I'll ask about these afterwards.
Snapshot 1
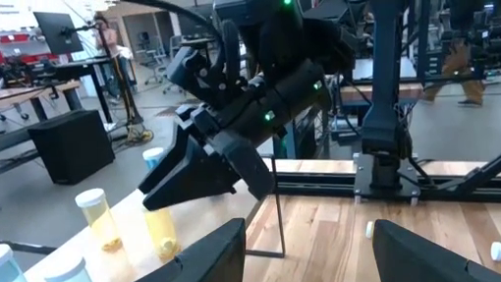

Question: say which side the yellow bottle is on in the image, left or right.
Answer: left

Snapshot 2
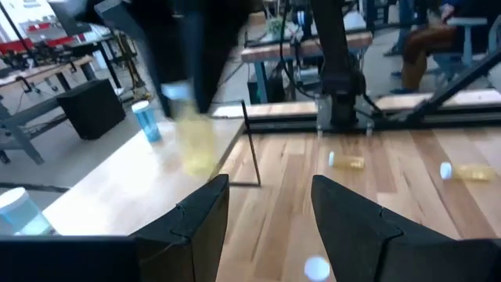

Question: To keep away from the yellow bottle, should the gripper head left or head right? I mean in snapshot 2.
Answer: left

